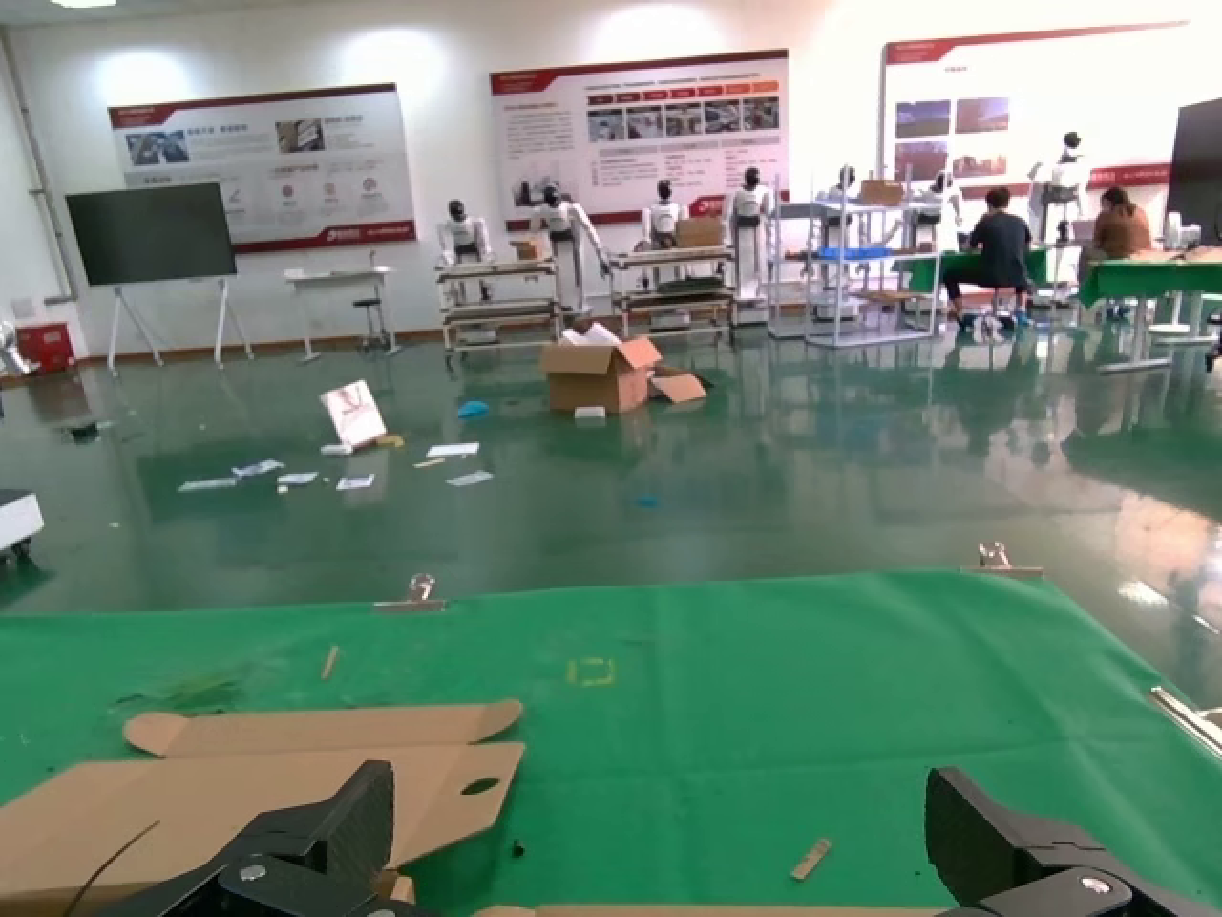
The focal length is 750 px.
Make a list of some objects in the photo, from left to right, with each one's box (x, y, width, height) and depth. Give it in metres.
open brown cardboard box: [0, 701, 525, 216]; 0.522 m
red box: [17, 323, 59, 50]; 6.072 m
black display screen: [67, 183, 170, 104]; 6.194 m
wall poster board: [109, 84, 307, 170]; 6.210 m
white standing desk: [284, 266, 117, 97]; 6.484 m
small cardboard scrap: [321, 380, 67, 69]; 3.879 m
white humanoid robot: [437, 199, 58, 105]; 6.439 m
wall poster board: [491, 50, 298, 179]; 6.328 m
white humanoid robot: [531, 183, 78, 130]; 6.405 m
open brown cardboard box: [540, 336, 121, 77]; 4.084 m
white humanoid robot: [642, 180, 47, 108]; 6.481 m
white humanoid robot: [724, 166, 49, 136]; 6.480 m
wall poster board: [878, 23, 310, 174]; 6.083 m
white humanoid robot: [1029, 132, 61, 111]; 6.190 m

